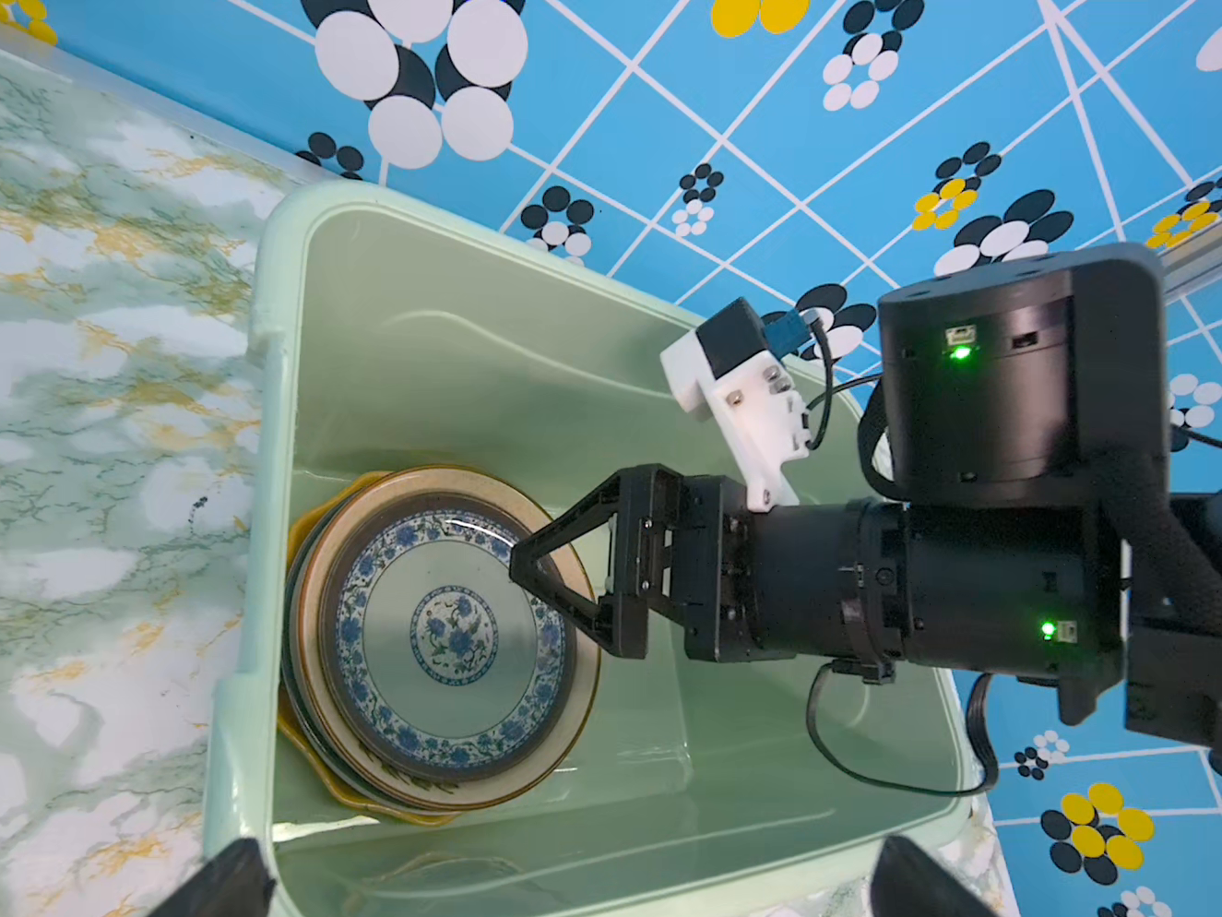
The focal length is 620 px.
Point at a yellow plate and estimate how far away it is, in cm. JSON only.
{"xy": [334, 786], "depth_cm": 30.7}
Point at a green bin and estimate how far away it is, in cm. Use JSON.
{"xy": [258, 671], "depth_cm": 16.1}
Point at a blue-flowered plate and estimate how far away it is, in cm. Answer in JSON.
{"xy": [449, 638], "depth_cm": 35.3}
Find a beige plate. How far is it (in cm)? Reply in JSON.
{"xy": [318, 583], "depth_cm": 30.9}
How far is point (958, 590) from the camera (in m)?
0.202
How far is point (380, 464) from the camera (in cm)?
39.2
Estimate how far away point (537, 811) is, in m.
0.390
